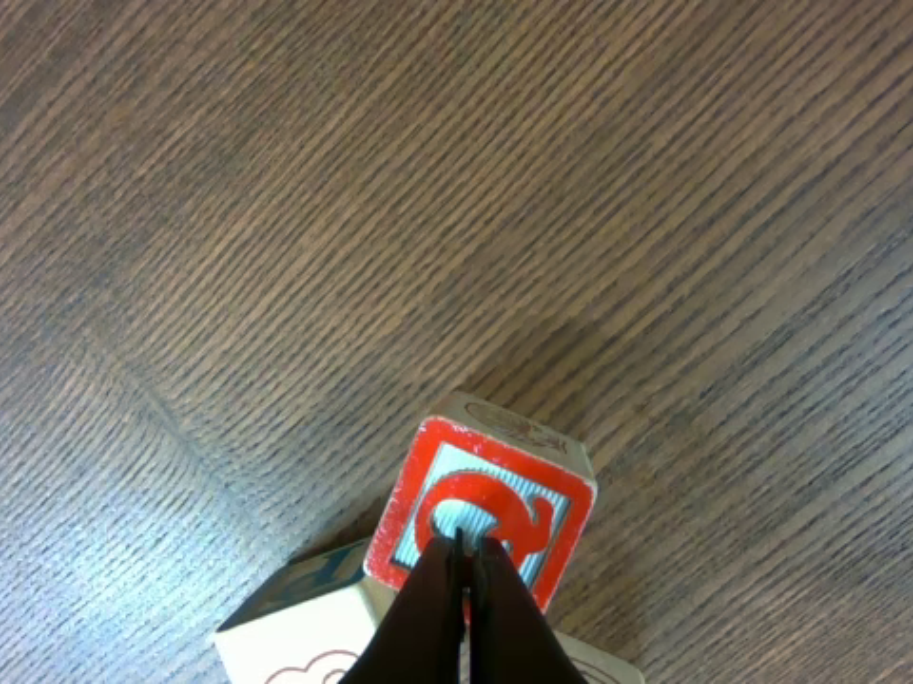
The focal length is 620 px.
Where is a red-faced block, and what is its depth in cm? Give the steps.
Pixel: (495, 481)
Opposite edges: (400, 478), (572, 550)
Size in pixels = √((572 − 400)² + (550 − 478)²) = 186 px
True size ≈ 2.9 cm
Depth = focal length × true size / size in pixels = 620 × 2.9 / 186 = 9.7 cm
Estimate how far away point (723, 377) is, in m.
0.12
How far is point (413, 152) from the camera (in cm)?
12.6
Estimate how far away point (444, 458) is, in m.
0.10
